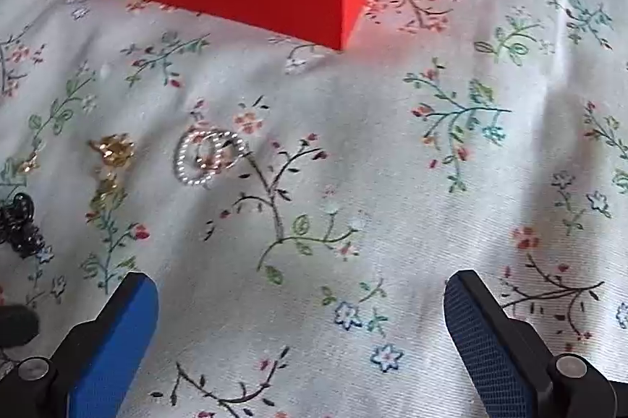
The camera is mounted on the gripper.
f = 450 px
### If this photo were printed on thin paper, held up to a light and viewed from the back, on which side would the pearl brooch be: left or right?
right

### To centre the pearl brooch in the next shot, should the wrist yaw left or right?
left

